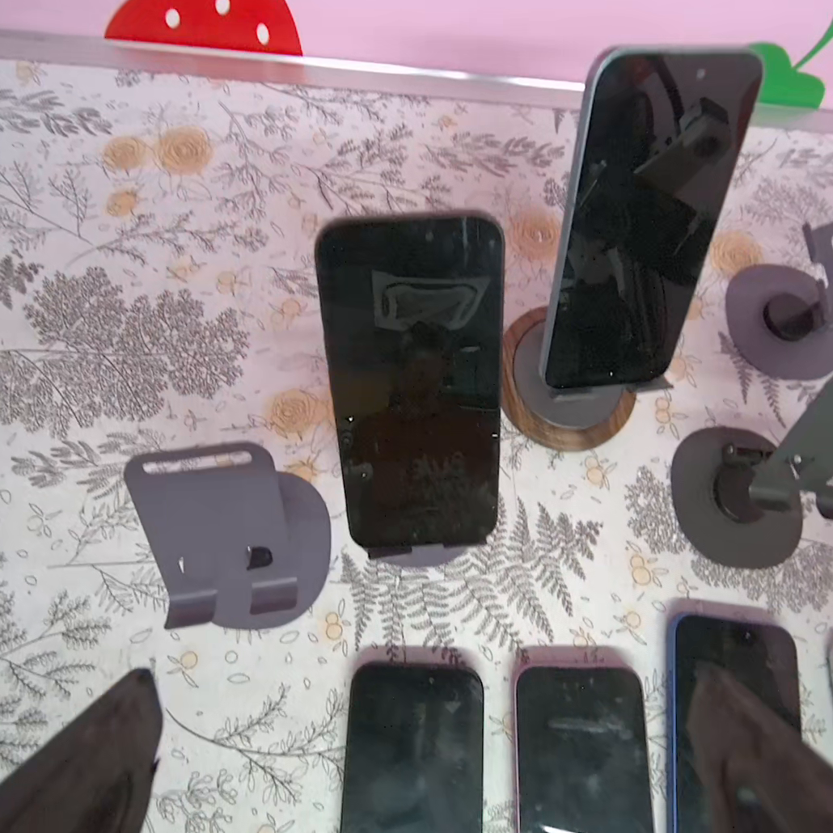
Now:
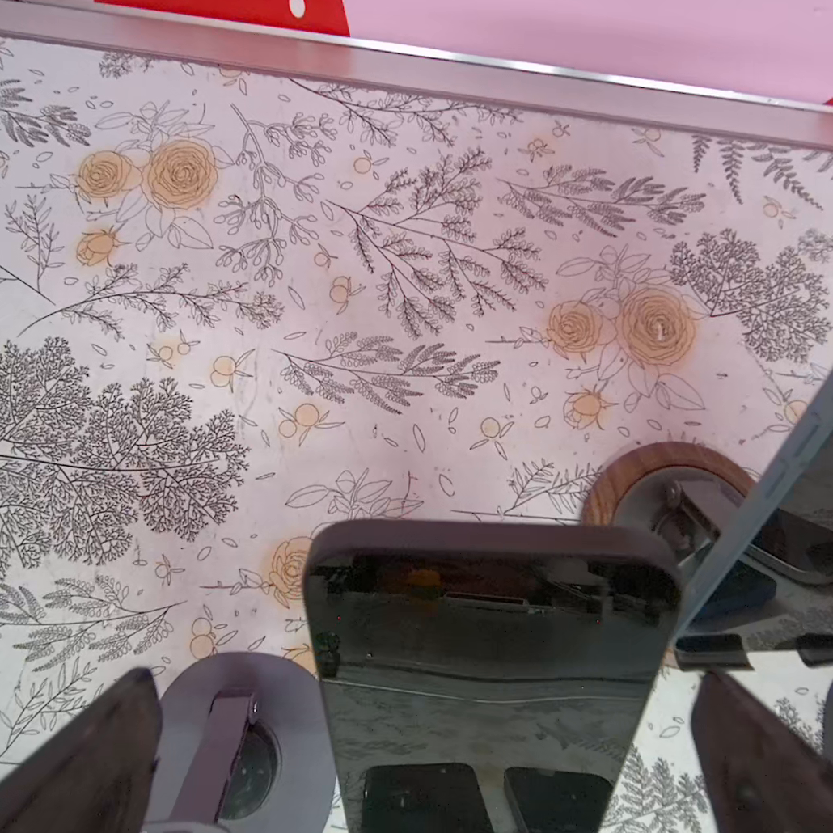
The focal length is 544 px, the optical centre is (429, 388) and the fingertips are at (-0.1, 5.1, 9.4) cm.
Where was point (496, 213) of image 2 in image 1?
[419, 166]
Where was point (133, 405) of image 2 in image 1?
[159, 309]
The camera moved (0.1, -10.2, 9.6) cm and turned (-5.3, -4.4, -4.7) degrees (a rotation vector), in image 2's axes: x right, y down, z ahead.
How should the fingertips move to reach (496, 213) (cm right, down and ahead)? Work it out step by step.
In image 1: (419, 166)
Lens distortion: small, but non-square pixels can throw off triangulation
Depth by eye ≈ 28.9 cm
Right of the camera ≈ 3.6 cm
Down from the camera ≈ -8.7 cm
From the fingertips = (right, down, depth) - fingertips = (3.6, -8.7, 28.9) - (-0.1, 5.1, 9.4) = (3.7, -13.8, 19.5) cm
Between the fingers? no
